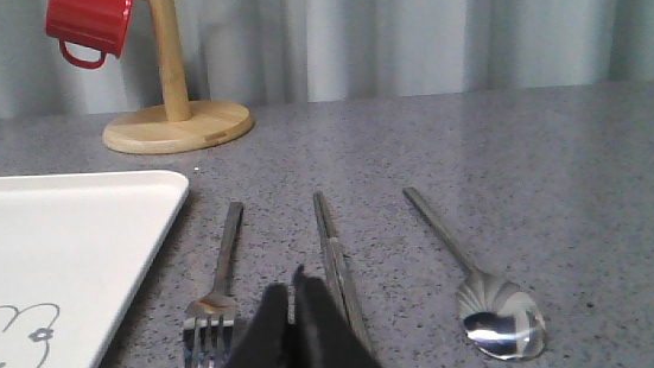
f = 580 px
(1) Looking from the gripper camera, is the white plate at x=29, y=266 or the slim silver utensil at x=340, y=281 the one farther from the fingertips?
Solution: white plate
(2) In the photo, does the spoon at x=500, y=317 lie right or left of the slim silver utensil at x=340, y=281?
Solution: right
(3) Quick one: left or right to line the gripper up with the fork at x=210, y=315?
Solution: left
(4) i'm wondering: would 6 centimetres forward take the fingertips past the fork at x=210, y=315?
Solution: No
